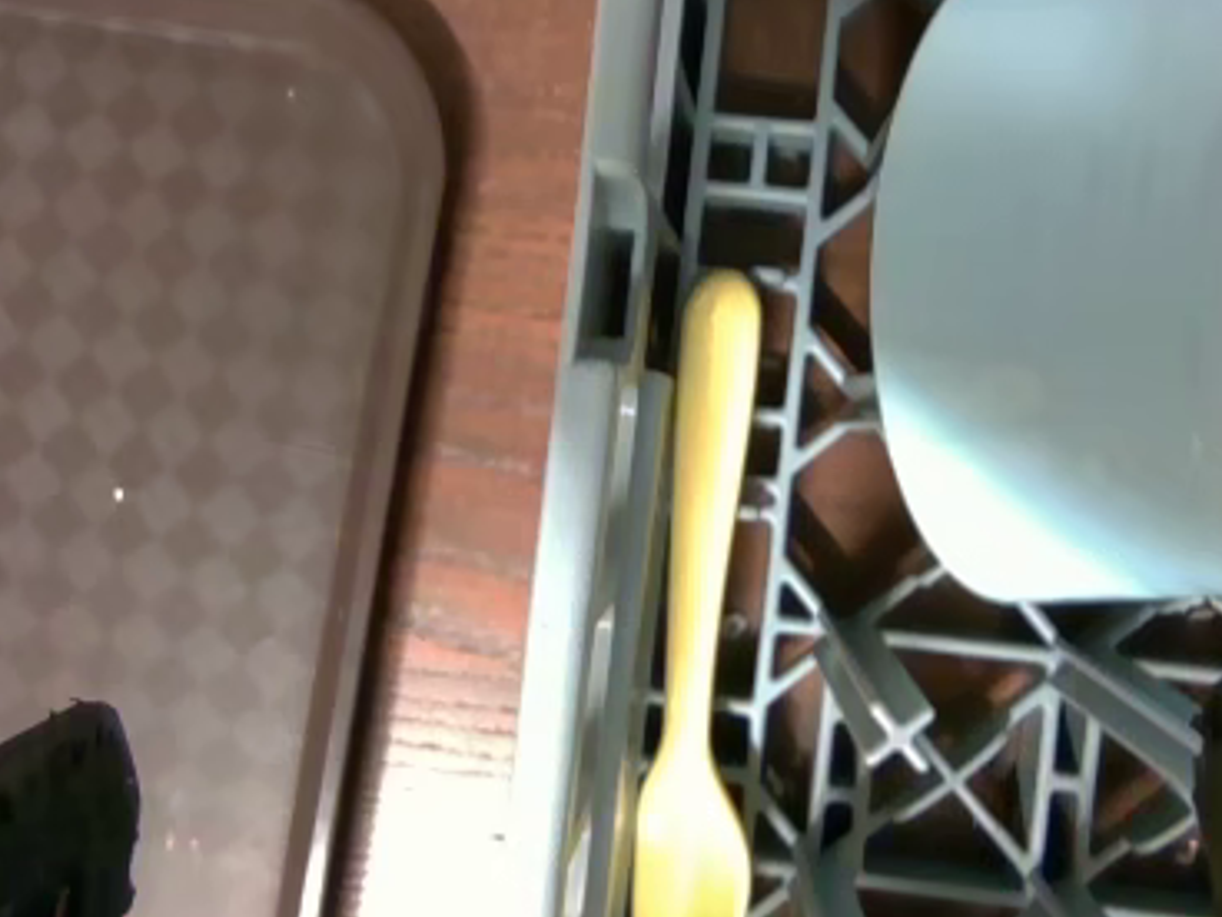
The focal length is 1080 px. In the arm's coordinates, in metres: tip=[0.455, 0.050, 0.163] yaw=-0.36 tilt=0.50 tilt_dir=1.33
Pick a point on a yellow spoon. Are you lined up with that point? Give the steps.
Yellow spoon: at (689, 852)
Where the gripper would land: (689, 596)
Error right in the picture ≈ 0.000 m
Error up in the picture ≈ -0.056 m
Picture right, in the arm's axes = (cos(yaw), sin(yaw)) = (cos(-0.36), sin(-0.36)) = (0.936, -0.352)
Picture up, in the arm's axes = (-sin(yaw), cos(yaw)) = (0.352, 0.936)
Move = error right × picture right + error up × picture up = 0.000 × (0.936, -0.352) + (-0.056) × (0.352, 0.936) = (-0.020, -0.052) m
New position = tip + move = (0.455, 0.050) + (-0.020, -0.052) = (0.435, -0.002) m
Distance to move = √((-0.020)² + (-0.052)²) = 0.056 m
Lined up (within 0.02 m)? 0.056 ≥ 0.02, so no
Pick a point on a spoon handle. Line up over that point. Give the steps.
Spoon handle: at (715, 373)
Where the gripper would land: (689, 596)
Error right in the picture ≈ 0.006 m
Error up in the picture ≈ 0.050 m
Picture right, in the arm's axes = (cos(yaw), sin(yaw)) = (cos(-0.36), sin(-0.36)) = (0.936, -0.352)
Picture up, in the arm's axes = (-sin(yaw), cos(yaw)) = (0.352, 0.936)
Move = error right × picture right + error up × picture up = 0.006 × (0.936, -0.352) + 0.050 × (0.352, 0.936) = (0.023, 0.045) m
New position = tip + move = (0.455, 0.050) + (0.023, 0.045) = (0.478, 0.095) m
Distance to move = √(0.023² + 0.045²) = 0.051 m
Already lined up (within 0.02 m)? 0.051 ≥ 0.02, so no
